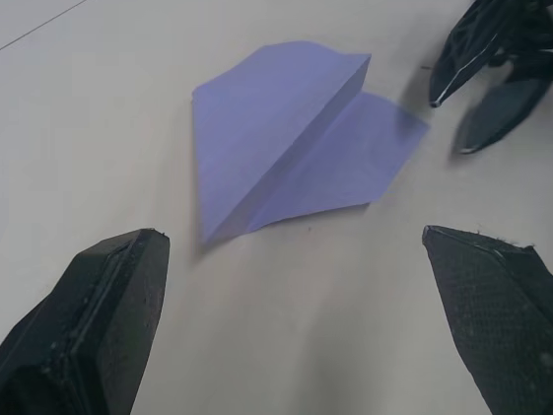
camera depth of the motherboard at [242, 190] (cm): not in frame
